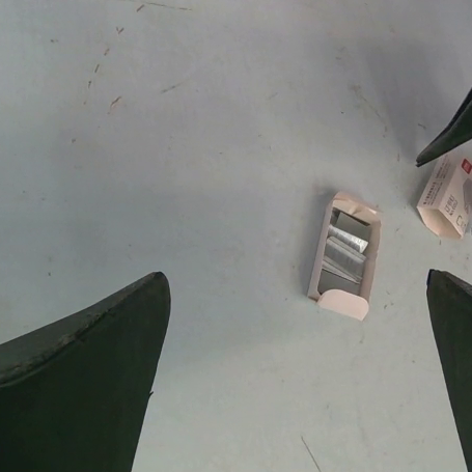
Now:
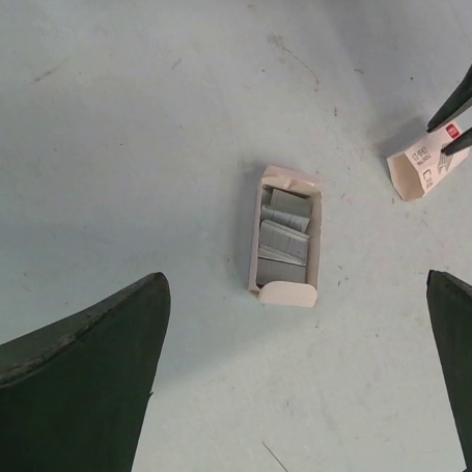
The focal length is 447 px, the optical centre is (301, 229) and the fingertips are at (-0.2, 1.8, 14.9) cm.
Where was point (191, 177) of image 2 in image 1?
[273, 190]
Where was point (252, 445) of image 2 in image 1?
[292, 438]
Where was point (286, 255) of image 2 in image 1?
[345, 271]
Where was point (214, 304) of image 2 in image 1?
[277, 302]
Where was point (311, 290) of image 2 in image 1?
[364, 304]
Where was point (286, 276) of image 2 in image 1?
[344, 289]
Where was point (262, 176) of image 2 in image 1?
[333, 199]
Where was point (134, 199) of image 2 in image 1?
[224, 200]
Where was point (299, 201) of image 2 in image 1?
[360, 227]
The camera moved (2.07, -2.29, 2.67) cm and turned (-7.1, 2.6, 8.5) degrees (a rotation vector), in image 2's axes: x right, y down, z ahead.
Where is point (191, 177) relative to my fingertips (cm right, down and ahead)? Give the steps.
Same point in image 1: (273, 190)
Lens distortion: small
Corrected for the turn = (273, 190) rotated by (7.1, -2.6, -8.5) degrees = (242, 139)
Shift in x = 242 - 191 = 51 px
Pixels from centre = 242 - 301 = -59 px
Depth = (focal length × move right - pixels from centre × move ahead) / shift = (447 × 2.07 - (-59) × 2.67) / 51 = (925.29 - (-157.53)) / 51 = 1082.82 / 51 = 21.2 cm
Right of the camera = (x - centre x) × depth / focal length = (191 - 301) × 21.2 / 447 = -5.2 cm
Down from the camera = (y - centre y) × depth / focal length = (177 - 229) × 21.2 / 447 = -2.5 cm
Offset = (right, down, depth) - fingertips = (-5.2, -2.5, 21.2) - (-0.2, 1.8, 14.9) = (-5.0, -4.3, 6.3) cm
Would closing now pinch that exact spot? no
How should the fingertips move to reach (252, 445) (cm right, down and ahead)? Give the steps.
Same point in image 1: (292, 438)
Lens distortion: small
Corrected for the turn = (292, 438) rotated by (7.1, -2.6, -8.5) degrees = (298, 375)
Shift in y = 375 - 445 = -70 px
Pixels from centre = 375 - 229 = 146 px
Depth = (focal length × move down - pixels from centre × move ahead) / shift = (447 × (-2.29) - 146 × 2.67) / (-70) = (-1023.63 - 389.82) / (-70) = -1413.45 / (-70) = 20.2 cm
Right of the camera = (x - centre x) × depth / focal length = (252 - 301) × 20.2 / 447 = -2.2 cm
Down from the camera = (y - centre y) × depth / focal length = (445 - 229) × 20.2 / 447 = 9.8 cm
Offset = (right, down, depth) - fingertips = (-2.2, 9.8, 20.2) - (-0.2, 1.8, 14.9) = (-2.0, 8.0, 5.3) cm
Would closing now pinch that exact spot? no
